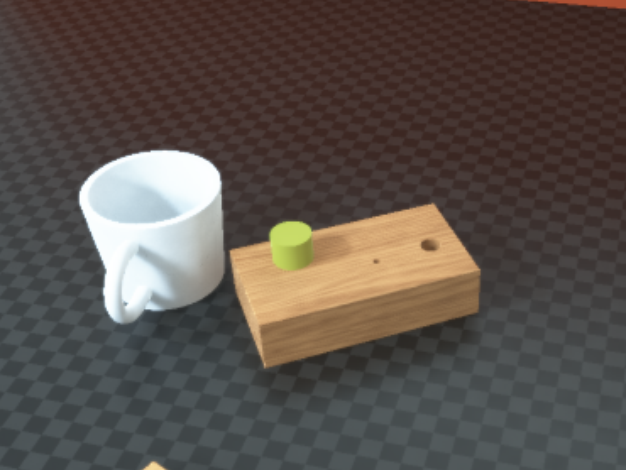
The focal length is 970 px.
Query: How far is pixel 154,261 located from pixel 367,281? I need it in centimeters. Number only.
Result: 13
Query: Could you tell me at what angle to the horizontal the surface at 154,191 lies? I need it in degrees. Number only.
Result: 85
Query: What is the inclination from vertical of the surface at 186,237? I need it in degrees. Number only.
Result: 5
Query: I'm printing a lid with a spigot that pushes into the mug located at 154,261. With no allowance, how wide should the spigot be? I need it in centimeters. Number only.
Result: 8
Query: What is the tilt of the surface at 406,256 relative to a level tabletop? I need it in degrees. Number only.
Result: 0
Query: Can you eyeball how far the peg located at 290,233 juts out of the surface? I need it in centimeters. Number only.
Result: 2
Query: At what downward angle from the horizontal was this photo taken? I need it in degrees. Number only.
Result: 37
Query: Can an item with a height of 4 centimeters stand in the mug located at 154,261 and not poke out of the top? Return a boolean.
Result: True
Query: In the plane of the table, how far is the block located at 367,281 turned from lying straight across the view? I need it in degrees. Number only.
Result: 16
